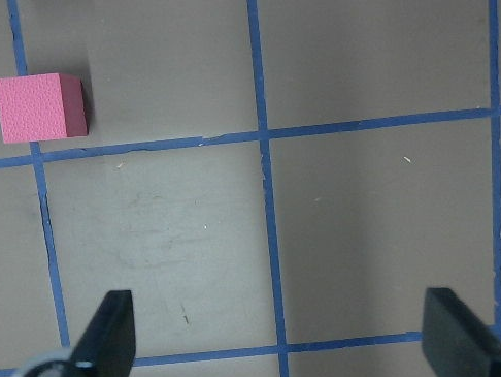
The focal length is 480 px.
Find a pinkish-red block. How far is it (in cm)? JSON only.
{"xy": [41, 106], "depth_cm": 44.0}
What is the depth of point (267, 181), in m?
0.51
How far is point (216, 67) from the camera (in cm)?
49.2
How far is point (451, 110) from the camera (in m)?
0.50
